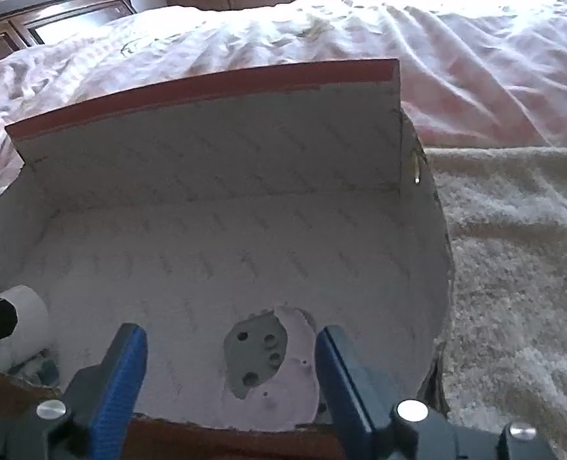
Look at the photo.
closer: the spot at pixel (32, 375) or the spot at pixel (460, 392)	the spot at pixel (460, 392)
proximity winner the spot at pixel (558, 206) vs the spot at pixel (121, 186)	the spot at pixel (558, 206)
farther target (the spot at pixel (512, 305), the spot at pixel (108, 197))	the spot at pixel (108, 197)
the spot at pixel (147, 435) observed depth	14.5 cm
